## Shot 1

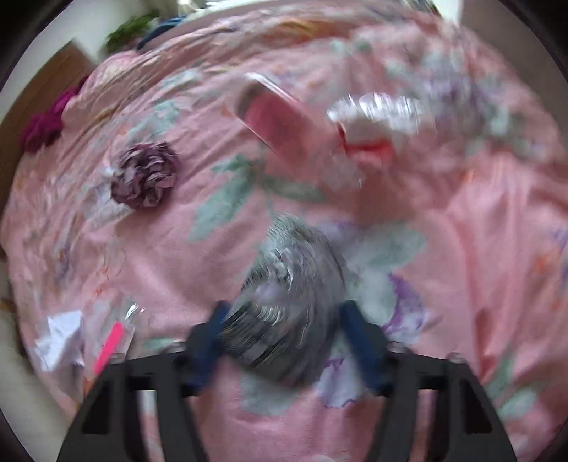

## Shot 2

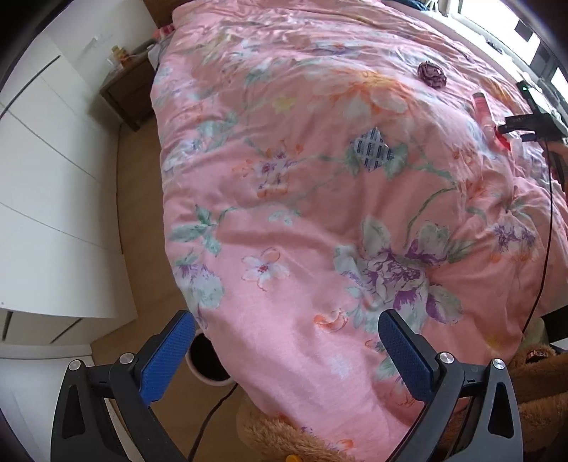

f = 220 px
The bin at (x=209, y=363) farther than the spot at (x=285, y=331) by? around 15.5 inches
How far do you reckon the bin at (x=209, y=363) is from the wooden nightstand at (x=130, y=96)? around 62.2 inches
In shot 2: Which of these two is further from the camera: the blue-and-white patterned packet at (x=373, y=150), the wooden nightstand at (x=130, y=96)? the wooden nightstand
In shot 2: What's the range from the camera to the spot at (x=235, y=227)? around 12.1 inches
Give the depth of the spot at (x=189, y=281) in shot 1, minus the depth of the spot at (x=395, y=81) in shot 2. -4.8 inches
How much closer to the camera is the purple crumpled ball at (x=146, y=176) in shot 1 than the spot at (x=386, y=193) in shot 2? 4.2 inches
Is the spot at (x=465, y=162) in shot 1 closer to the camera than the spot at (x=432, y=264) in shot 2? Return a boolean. true
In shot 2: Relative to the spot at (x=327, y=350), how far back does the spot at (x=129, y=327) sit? around 24.1 inches
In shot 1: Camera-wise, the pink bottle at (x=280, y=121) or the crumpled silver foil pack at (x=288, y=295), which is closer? the crumpled silver foil pack
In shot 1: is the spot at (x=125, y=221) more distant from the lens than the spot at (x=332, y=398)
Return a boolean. true
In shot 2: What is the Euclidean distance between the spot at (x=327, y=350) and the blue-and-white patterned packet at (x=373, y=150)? around 9.7 inches
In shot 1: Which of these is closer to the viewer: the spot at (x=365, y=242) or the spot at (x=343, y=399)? the spot at (x=343, y=399)
